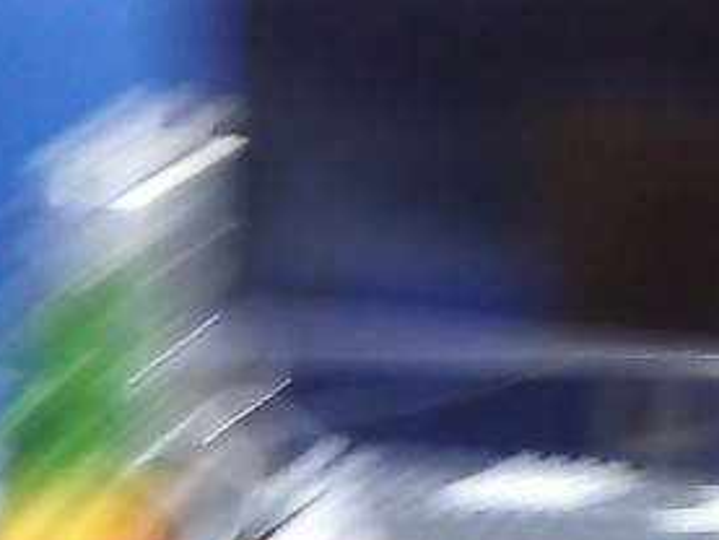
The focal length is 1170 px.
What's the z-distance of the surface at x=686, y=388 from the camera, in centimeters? ~77.3 cm.
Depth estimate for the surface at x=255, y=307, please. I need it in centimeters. ~64.1 cm.
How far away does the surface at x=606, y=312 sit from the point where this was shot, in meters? ~0.647 m.
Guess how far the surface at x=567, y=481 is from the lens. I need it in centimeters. ~76.8 cm.
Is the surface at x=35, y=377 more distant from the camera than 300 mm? Yes.
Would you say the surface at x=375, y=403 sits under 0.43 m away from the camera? No.
